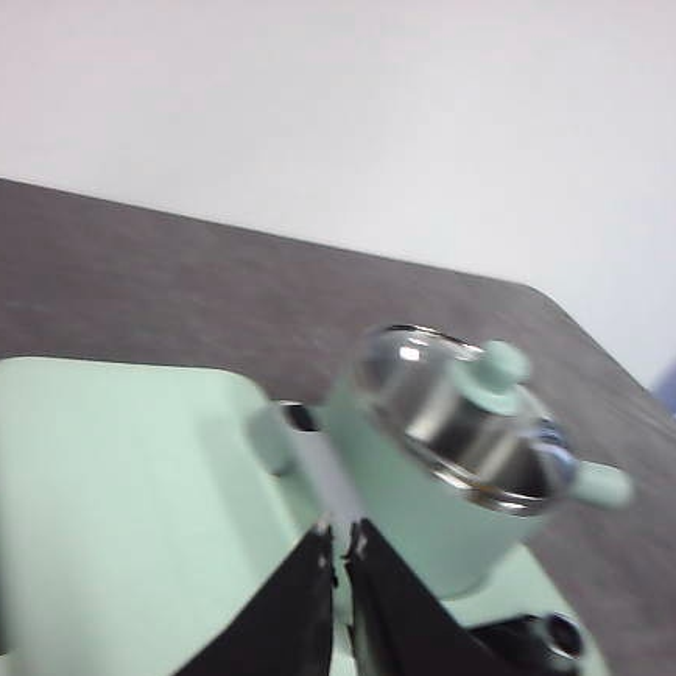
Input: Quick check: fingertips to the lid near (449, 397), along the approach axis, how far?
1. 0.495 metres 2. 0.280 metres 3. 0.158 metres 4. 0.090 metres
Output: 2
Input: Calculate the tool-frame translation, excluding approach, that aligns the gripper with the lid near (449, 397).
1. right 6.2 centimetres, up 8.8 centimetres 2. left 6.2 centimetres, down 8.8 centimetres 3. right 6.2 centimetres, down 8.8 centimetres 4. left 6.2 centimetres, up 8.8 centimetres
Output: 3
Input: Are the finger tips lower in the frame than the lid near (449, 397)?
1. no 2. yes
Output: 2
